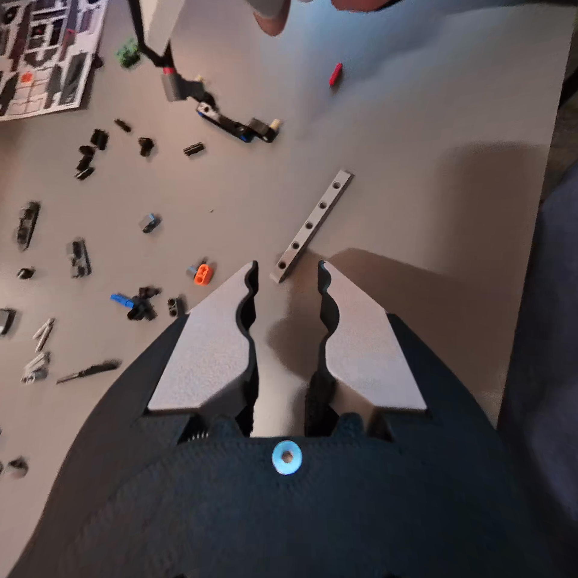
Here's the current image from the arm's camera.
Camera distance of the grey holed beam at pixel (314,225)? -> About 0.163 meters.
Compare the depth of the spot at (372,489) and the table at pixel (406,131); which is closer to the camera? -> The spot at (372,489).
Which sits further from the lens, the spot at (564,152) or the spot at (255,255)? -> The spot at (564,152).
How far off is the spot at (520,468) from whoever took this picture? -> About 0.139 meters.
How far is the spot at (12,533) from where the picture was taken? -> About 0.194 meters.
